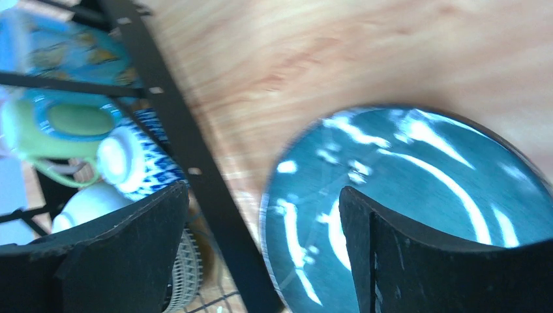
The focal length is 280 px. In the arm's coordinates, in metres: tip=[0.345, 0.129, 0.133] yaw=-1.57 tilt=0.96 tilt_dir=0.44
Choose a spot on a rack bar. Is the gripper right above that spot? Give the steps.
Rack bar: at (240, 253)
Going straight down, the gripper lands at: (330, 172)
Error right in the picture ~ -0.071 m
Error up in the picture ~ -0.074 m
Picture right, in the arm's axes = (cos(yaw), sin(yaw)) = (cos(-1.57), sin(-1.57)) = (0.001, -1.000)
Picture up, in the arm's axes = (-sin(yaw), cos(yaw)) = (1.000, 0.001)
Move = error right * picture right + error up * picture up = -0.071 * (0.001, -1.000) + (-0.074) * (1.000, 0.001) = (-0.074, 0.071) m
New position = tip + move = (0.345, 0.129) + (-0.074, 0.071) = (0.271, 0.200) m
Distance to move = sqrt((-0.074)**2 + 0.071**2) = 0.103 m
Lined up (within 0.02 m)? 0.103 >= 0.02, so no
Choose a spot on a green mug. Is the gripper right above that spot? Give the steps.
Green mug: at (29, 143)
Going straight down, the gripper lands at: (330, 172)
Error right in the picture ~ -0.297 m
Error up in the picture ~ 0.025 m
Picture right, in the arm's axes = (cos(yaw), sin(yaw)) = (cos(-1.57), sin(-1.57)) = (0.001, -1.000)
Picture up, in the arm's axes = (-sin(yaw), cos(yaw)) = (1.000, 0.001)
Move = error right * picture right + error up * picture up = -0.297 * (0.001, -1.000) + 0.025 * (1.000, 0.001) = (0.025, 0.297) m
New position = tip + move = (0.345, 0.129) + (0.025, 0.297) = (0.370, 0.426) m
Distance to move = sqrt(0.025**2 + 0.297**2) = 0.298 m
Lined up (within 0.02 m)? 0.298 >= 0.02, so no
